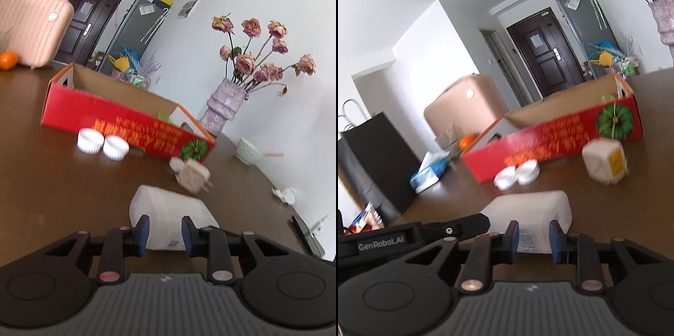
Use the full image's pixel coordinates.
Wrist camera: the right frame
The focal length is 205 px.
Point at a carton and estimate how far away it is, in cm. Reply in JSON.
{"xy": [606, 161], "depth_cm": 21.3}
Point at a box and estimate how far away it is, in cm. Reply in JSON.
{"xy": [560, 143], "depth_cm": 31.3}
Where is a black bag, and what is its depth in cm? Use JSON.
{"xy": [376, 165], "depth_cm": 48.8}
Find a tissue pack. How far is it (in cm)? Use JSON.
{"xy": [429, 172], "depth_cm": 57.6}
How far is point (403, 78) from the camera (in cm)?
280.6
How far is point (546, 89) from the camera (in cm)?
460.7
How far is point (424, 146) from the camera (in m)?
3.574
